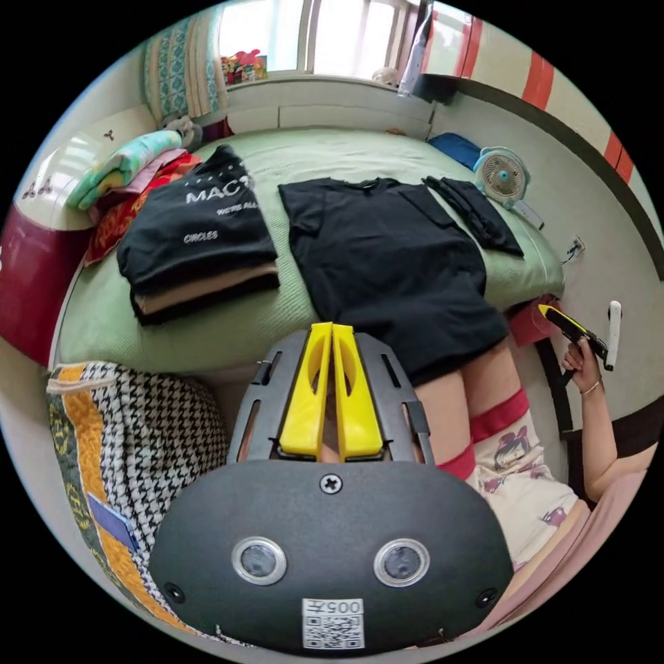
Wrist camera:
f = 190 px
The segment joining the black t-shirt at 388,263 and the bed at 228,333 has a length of 40 centimeters.
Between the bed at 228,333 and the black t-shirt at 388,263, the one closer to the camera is the bed.
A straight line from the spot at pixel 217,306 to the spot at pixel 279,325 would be 14 centimeters long.
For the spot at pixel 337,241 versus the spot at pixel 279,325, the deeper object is the spot at pixel 337,241.
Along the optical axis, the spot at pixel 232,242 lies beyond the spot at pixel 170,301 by 5 centimeters.
